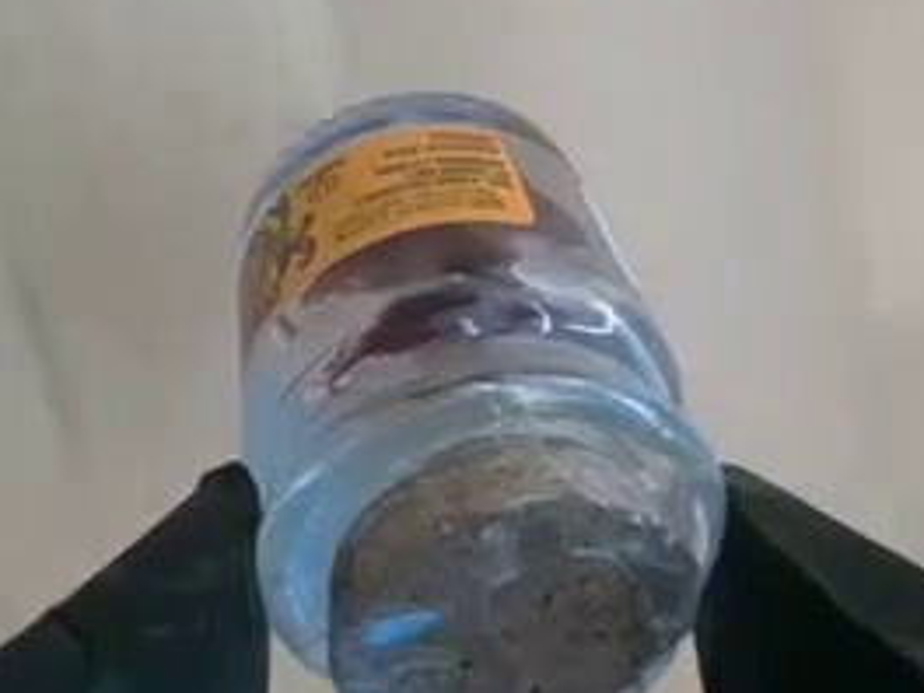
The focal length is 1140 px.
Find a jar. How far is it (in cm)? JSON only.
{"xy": [484, 470], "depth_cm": 8.3}
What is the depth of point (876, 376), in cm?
23.7
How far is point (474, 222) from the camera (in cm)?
9.9
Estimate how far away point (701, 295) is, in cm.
22.9
